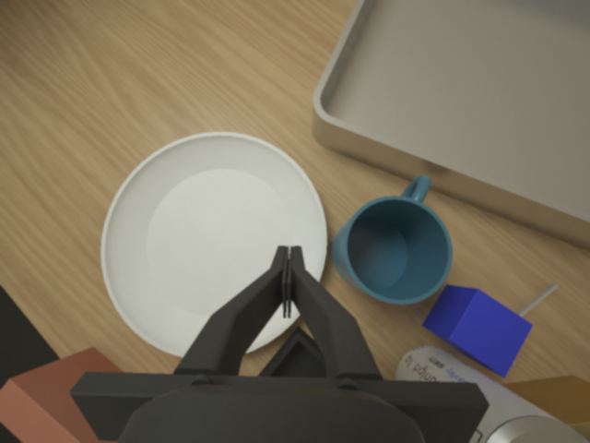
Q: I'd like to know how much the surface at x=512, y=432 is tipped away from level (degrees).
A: 45
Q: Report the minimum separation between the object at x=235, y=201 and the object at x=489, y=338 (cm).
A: 11.0
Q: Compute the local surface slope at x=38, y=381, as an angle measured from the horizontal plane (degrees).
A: 90
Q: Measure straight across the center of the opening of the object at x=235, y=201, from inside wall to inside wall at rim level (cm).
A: 21.8
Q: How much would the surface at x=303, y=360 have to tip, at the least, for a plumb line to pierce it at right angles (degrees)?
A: 0
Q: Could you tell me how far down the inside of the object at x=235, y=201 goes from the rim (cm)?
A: 1.8
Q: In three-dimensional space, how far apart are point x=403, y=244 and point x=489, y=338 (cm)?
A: 10.1
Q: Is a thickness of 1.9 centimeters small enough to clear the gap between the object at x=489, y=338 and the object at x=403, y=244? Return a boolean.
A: True
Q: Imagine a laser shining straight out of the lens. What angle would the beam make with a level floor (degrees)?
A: 80
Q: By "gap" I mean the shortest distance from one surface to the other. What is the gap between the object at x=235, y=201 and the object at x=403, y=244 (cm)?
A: 0.7
